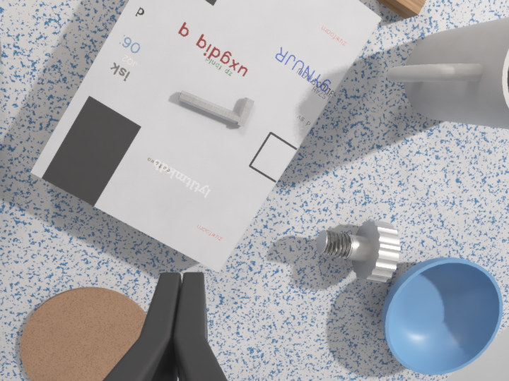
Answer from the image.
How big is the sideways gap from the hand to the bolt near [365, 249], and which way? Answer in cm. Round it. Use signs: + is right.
11
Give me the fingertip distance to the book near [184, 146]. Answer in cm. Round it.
18
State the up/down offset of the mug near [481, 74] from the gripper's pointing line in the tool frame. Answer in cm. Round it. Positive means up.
3
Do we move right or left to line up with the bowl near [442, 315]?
right
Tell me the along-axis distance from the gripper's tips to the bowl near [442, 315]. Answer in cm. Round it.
18
